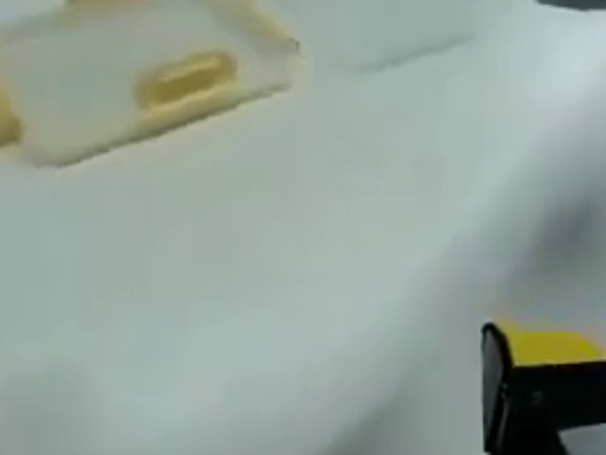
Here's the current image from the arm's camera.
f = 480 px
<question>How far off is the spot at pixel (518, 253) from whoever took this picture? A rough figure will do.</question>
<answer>0.27 m</answer>
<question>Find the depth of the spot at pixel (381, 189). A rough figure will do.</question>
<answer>0.27 m</answer>
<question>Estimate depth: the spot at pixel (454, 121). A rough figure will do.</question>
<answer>0.33 m</answer>
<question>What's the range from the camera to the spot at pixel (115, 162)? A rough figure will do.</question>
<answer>0.22 m</answer>
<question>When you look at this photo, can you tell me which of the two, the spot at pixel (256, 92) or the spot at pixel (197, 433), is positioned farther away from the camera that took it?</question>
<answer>The spot at pixel (256, 92)</answer>
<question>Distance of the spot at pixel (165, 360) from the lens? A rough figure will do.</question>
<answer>0.18 m</answer>
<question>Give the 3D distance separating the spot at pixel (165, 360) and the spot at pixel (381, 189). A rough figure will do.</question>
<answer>0.15 m</answer>
